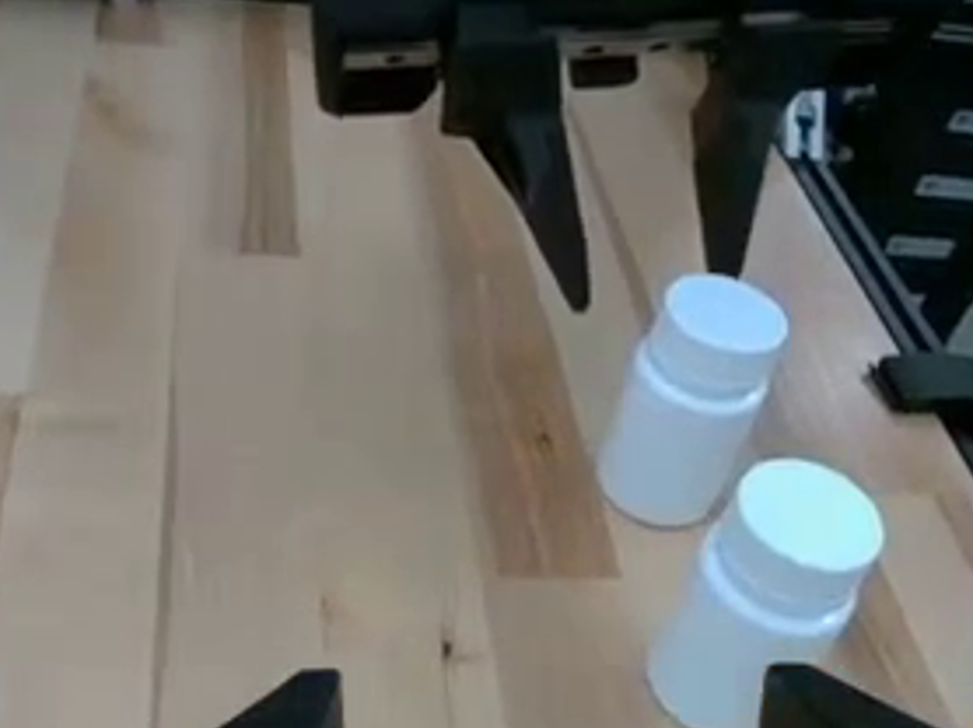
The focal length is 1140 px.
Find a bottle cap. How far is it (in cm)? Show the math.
Position in the image: (722, 323)
Opposite edges: (663, 312), (774, 362)
Apparent span = sqrt((774 - 663)**2 + (362 - 312)**2) = 122 px
True span ~ 3.4 cm
Distance from the camera = focal length * true span / apparent span = 1140 * 3.4 / 122 = 31.8 cm
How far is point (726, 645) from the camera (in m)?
0.279
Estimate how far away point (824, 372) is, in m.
0.424
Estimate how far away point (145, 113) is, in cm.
47.1
